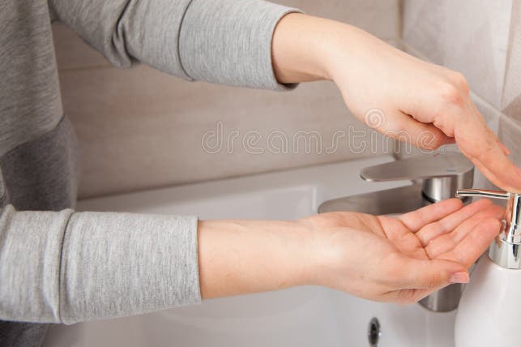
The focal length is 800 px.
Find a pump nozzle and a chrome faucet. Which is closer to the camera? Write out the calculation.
Pump nozzle: pixel (511, 229), depth ~ 60.8 cm
Chrome faucet: pixel (413, 199), depth ~ 74.2 cm
Compare the depths: 60.8 < 74.2
Closer to the camera: pump nozzle
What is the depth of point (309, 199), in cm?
94.6
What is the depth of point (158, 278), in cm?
55.9
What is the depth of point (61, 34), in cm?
85.6
